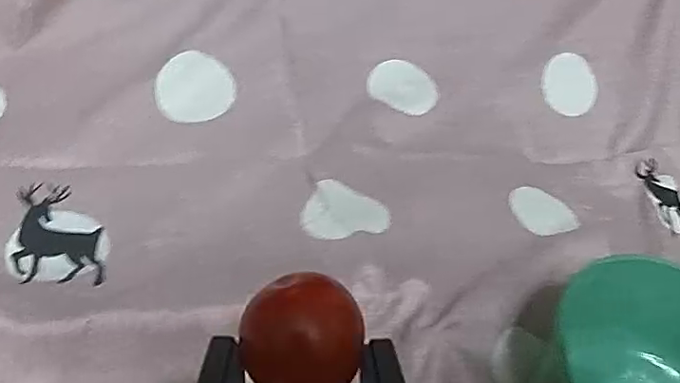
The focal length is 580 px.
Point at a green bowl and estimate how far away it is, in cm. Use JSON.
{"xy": [651, 345], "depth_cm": 35.3}
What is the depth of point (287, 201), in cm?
41.5
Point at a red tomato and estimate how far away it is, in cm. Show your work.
Pixel: (304, 324)
Endpoints: (239, 340), (363, 340)
Size in pixels = 363 - 239 = 124 px
Physical size ≈ 2.5 cm
Distance = focal length × physical size / size in pixels = 580 × 2.5 / 124 = 11.7 cm
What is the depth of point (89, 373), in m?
0.278
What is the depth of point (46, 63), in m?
0.463
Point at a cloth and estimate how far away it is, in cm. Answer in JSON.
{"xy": [261, 75], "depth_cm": 49.1}
